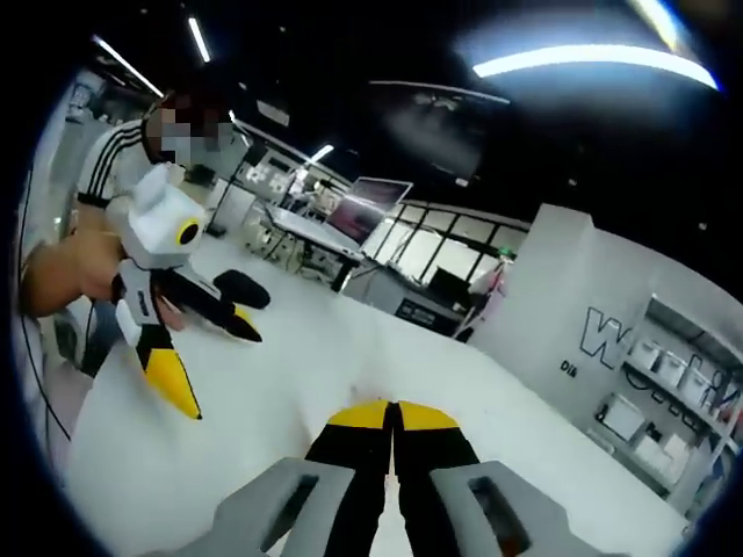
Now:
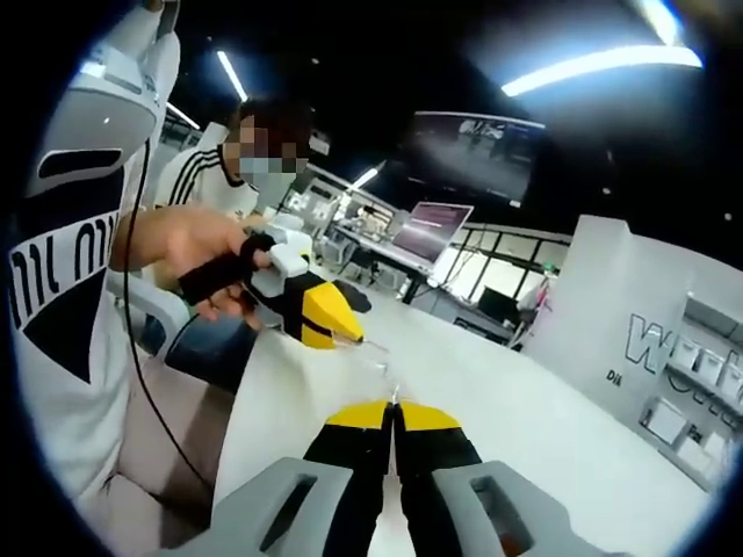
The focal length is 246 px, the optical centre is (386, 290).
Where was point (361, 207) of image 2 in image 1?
[318, 181]
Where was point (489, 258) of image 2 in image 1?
[444, 238]
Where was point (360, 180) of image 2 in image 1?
[318, 154]
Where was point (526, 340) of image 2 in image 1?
[477, 325]
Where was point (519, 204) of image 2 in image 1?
[466, 183]
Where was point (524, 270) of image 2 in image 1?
[478, 253]
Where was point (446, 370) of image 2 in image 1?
[343, 385]
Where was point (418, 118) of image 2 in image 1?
[373, 88]
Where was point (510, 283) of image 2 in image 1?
[463, 265]
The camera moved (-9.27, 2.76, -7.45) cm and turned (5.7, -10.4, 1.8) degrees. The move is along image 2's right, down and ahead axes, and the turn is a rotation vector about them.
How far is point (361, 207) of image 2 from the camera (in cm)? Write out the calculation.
In image 1: (318, 181)
Lens distortion: too large to triangulate
Depth by eye ≈ 516.2 cm
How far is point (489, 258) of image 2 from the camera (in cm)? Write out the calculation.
In image 1: (444, 238)
Lens distortion: too large to triangulate
Depth by eye ≈ 434.6 cm
